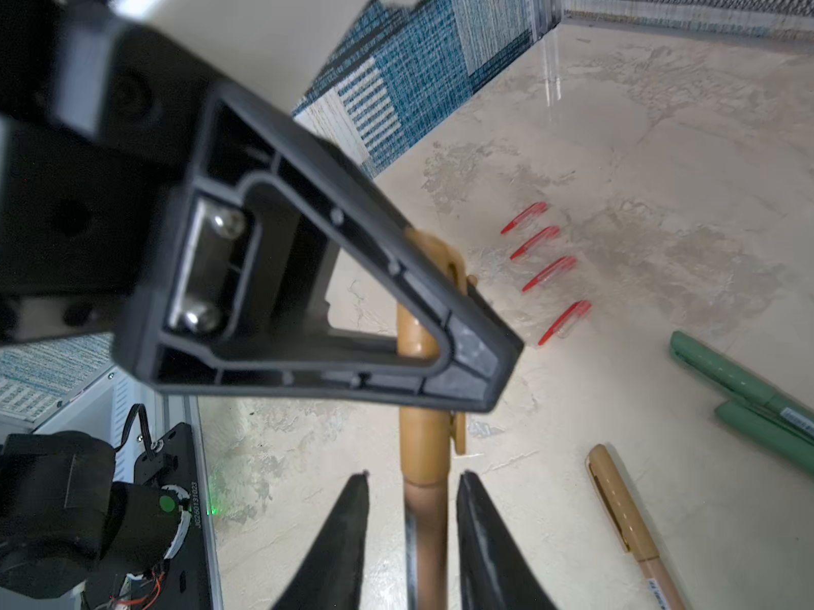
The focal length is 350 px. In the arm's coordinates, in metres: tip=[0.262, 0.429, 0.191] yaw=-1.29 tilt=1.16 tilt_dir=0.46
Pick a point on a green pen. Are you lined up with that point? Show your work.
Green pen: pixel (765, 399)
Where the gripper would land, going straight down: (409, 496)
Gap right in the image ≈ 0.162 m
Gap up in the image ≈ 0.060 m
Image right, in the arm's axes = (cos(yaw), sin(yaw)) = (cos(-1.29), sin(-1.29)) = (0.277, -0.961)
Image up, in the arm's axes = (-sin(yaw), cos(yaw)) = (0.961, 0.277)
Move = gap right · image right + gap up · image up = 0.162 · (0.277, -0.961) + 0.060 · (0.961, 0.277) = (0.103, -0.139) m
Goal = tip + move = (0.262, 0.429) + (0.103, -0.139) = (0.365, 0.290) m
Distance to move = √(0.103² + (-0.139)²) = 0.173 m
Lined up (within 0.02 m)? 0.173 ≥ 0.02, so no
